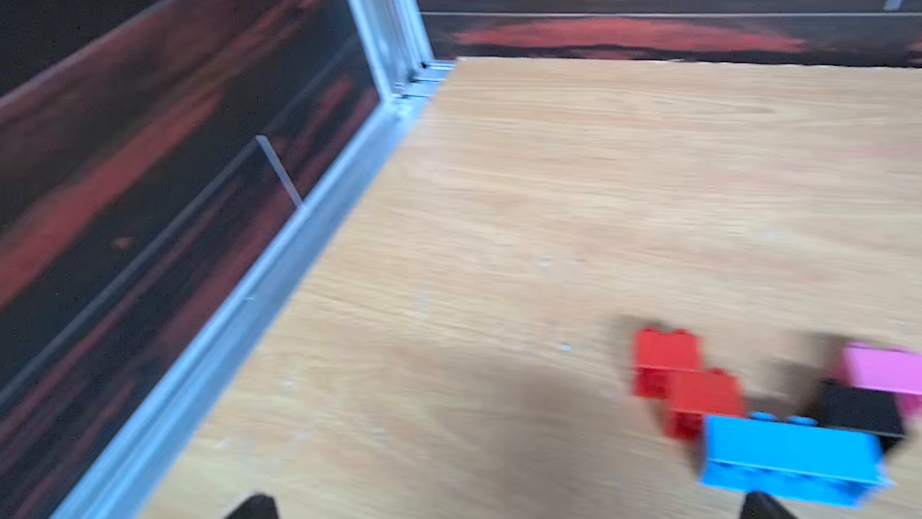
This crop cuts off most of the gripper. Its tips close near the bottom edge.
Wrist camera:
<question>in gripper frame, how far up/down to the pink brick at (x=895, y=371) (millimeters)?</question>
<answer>down 51mm</answer>
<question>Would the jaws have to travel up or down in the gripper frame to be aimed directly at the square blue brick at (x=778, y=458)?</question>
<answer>down</answer>
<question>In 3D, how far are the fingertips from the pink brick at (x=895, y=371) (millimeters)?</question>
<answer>208mm</answer>
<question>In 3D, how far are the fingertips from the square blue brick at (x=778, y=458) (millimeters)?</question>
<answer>154mm</answer>
